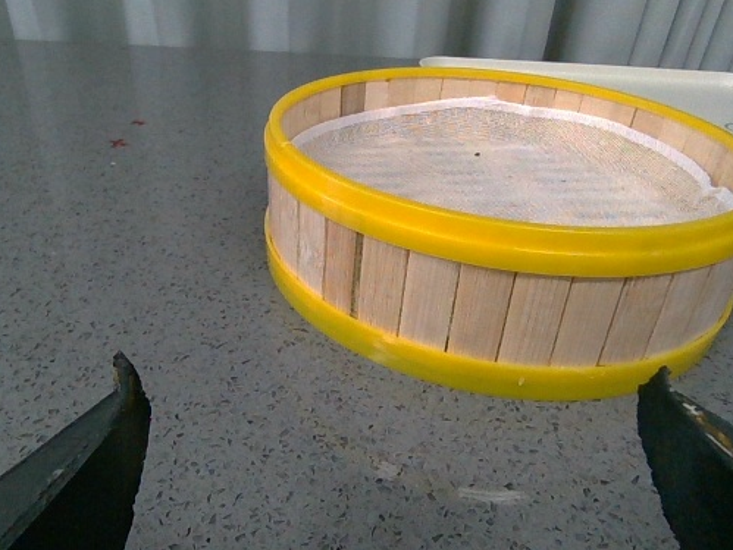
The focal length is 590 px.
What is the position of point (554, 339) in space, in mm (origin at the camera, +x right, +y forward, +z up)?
(62, 196, -21)

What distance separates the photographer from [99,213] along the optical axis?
12.21 inches

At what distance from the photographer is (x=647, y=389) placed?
10.1cm

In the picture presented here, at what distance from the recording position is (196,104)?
50.1 cm

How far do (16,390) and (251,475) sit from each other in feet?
0.30

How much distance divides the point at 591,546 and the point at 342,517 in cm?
6.7

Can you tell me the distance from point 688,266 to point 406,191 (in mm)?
134

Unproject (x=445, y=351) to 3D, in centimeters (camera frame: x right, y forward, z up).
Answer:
(2.7, 20.6, -2.7)

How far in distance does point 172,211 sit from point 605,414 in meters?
0.23

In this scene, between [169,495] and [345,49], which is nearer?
[169,495]

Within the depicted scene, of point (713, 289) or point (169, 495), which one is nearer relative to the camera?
point (169, 495)

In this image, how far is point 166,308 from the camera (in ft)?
0.79

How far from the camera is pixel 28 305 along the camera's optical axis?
0.23 meters

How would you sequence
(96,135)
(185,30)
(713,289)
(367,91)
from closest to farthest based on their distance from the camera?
(713,289) → (367,91) → (96,135) → (185,30)

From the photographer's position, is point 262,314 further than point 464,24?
No

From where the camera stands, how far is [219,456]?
17.5 centimetres

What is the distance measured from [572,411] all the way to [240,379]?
11.7 centimetres

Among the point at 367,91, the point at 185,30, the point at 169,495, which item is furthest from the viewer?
the point at 185,30

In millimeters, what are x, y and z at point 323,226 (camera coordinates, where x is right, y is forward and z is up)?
(-15, 209, 17)

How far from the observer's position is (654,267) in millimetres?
187

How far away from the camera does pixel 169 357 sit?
214 millimetres

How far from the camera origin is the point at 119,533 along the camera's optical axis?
0.281 feet

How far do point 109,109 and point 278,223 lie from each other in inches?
12.17
